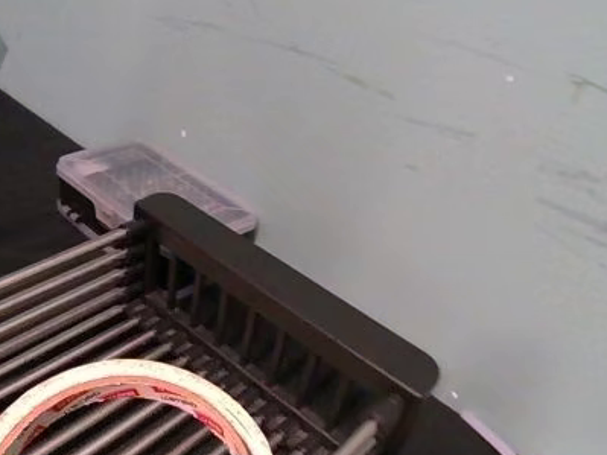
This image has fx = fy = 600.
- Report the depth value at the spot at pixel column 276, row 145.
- I'd say 43.5 centimetres.
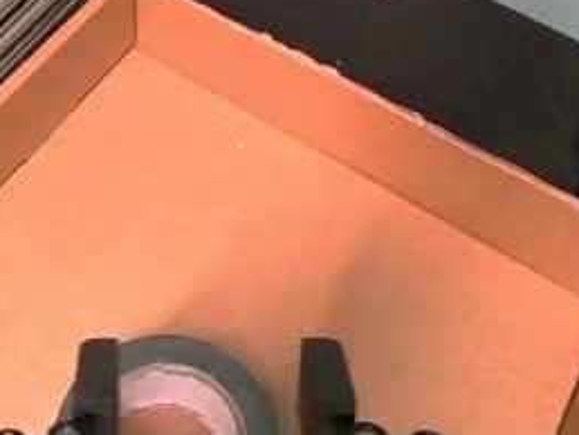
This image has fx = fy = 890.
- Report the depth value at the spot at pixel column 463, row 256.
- I'd say 30.5 centimetres.
